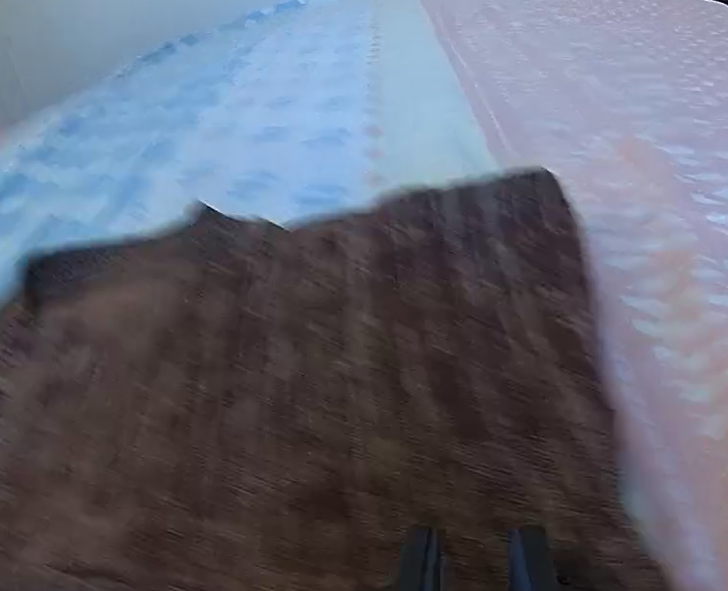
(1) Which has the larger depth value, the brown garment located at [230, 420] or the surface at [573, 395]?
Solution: the brown garment located at [230, 420]
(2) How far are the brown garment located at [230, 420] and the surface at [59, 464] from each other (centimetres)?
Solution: 6.9 cm
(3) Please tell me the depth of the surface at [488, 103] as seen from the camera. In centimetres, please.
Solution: 36.5 cm
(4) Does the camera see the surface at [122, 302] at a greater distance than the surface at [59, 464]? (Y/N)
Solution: Y
